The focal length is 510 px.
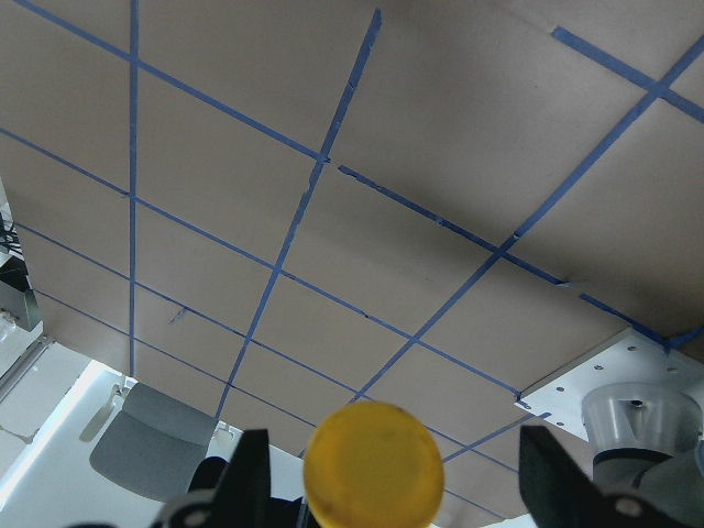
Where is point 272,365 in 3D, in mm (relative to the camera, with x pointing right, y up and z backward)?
(-163, -202, -1018)

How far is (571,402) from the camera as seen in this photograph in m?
0.76

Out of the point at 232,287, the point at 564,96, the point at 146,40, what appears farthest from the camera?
the point at 232,287

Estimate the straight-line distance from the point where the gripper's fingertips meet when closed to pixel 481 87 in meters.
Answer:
0.40

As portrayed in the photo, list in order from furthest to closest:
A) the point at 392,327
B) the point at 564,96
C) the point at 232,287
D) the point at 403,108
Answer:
the point at 232,287, the point at 392,327, the point at 403,108, the point at 564,96

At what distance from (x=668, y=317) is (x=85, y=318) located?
43.62 inches

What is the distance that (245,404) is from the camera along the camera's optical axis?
120.1cm

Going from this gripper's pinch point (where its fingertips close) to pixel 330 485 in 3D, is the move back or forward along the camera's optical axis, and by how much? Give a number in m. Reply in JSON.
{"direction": "back", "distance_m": 0.027}

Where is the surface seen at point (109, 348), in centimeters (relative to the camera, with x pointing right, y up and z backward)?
(-58.3, -20.0, -121.8)

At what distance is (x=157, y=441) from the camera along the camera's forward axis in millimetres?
2057

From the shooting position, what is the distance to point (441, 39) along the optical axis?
455 mm

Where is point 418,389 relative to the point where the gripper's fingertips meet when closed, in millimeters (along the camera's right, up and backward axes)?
(102, -166, -748)

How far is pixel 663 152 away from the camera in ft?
1.52

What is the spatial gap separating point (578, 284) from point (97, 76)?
24.72 inches

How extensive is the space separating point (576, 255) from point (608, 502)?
517mm

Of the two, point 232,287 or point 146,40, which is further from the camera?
point 232,287

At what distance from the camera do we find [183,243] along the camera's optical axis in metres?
0.81

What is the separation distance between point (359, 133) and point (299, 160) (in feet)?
0.30

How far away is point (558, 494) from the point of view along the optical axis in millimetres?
122

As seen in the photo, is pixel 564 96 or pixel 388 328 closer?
pixel 564 96

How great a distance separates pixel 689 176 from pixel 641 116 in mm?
80

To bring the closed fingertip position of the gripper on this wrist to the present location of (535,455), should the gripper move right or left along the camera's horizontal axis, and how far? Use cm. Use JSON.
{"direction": "right", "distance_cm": 3.7}

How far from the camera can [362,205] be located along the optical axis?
0.63 meters

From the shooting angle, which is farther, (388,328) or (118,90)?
(388,328)

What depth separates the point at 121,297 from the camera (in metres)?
1.01

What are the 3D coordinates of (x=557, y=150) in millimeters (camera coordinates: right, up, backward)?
(197, 111, -497)

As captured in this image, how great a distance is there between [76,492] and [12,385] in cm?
118.6
